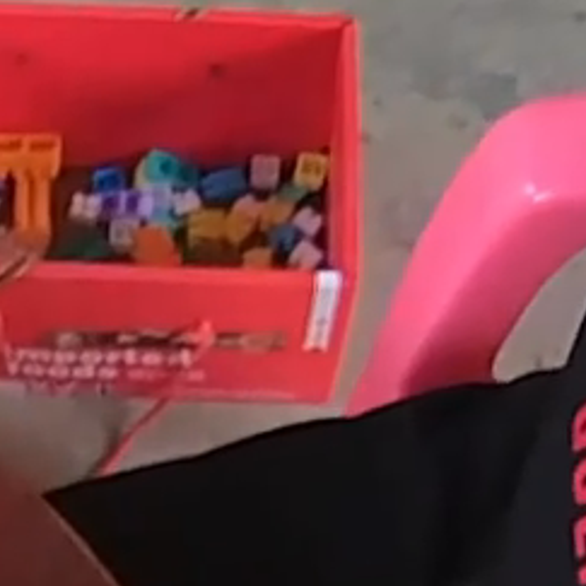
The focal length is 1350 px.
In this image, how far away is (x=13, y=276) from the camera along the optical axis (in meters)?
0.927

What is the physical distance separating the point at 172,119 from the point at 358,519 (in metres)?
0.709

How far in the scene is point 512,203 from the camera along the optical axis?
55.0cm

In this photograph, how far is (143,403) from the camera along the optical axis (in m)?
1.096

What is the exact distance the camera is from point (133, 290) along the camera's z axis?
0.941m

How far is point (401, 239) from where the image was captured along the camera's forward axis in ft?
3.936

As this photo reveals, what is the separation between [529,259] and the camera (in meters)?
0.570

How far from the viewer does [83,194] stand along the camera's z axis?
116.0cm

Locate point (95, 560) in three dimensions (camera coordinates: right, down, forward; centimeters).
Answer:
(-7.1, 9.6, 47.4)

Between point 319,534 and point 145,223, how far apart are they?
66.7 cm

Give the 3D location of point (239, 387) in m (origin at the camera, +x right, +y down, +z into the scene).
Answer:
(-0.043, 0.076, 1.080)

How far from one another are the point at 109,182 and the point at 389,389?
1.869 ft

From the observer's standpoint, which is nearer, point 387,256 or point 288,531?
point 288,531

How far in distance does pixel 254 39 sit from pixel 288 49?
2.8cm

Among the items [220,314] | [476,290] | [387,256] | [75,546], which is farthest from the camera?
[387,256]

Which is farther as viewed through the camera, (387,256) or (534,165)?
(387,256)

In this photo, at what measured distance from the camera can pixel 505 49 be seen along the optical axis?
1350mm

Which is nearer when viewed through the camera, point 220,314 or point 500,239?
point 500,239

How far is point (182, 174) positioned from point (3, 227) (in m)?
0.162

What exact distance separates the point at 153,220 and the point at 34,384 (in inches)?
7.19

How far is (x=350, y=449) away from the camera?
1.829 ft

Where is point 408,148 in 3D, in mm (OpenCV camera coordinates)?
(106, -133, 1257)

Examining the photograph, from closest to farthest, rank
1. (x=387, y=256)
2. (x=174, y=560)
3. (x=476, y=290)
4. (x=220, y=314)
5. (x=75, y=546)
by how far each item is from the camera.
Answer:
(x=75, y=546) → (x=174, y=560) → (x=476, y=290) → (x=220, y=314) → (x=387, y=256)
